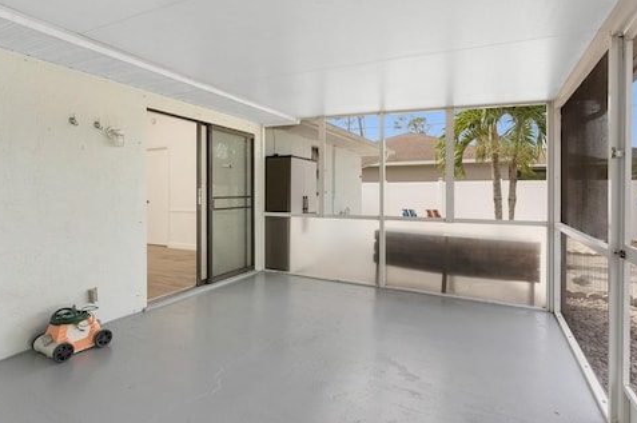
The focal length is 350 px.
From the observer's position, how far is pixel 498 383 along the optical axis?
8.25 ft

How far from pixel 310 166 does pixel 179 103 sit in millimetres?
2521

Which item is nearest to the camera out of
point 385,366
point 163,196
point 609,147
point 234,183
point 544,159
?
point 609,147

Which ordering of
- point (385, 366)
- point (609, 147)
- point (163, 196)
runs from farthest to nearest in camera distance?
point (163, 196) → point (385, 366) → point (609, 147)

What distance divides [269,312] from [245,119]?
2.94 m

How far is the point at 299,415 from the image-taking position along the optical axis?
6.85ft

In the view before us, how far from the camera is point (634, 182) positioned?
1910 mm

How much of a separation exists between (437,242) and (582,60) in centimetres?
253

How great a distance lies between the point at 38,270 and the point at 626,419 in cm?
406

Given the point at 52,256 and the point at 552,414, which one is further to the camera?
the point at 52,256

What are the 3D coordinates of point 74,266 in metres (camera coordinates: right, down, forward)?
(-2.19, 0.48, 3.06)

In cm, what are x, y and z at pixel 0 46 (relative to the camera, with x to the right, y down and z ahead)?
(-237, -123, 245)

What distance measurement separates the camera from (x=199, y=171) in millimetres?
4705

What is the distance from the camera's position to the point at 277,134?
5904mm

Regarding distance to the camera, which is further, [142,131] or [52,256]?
[142,131]

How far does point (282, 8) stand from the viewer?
2.05 metres

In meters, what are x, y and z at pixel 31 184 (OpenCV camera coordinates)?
(-2.33, -0.22, 2.72)

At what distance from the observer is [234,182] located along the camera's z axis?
528cm

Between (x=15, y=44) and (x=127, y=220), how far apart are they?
175 centimetres

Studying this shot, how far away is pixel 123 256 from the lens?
352 cm

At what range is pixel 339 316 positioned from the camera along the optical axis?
148 inches

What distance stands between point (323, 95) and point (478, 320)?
2943 mm

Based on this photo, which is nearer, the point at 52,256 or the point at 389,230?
the point at 52,256
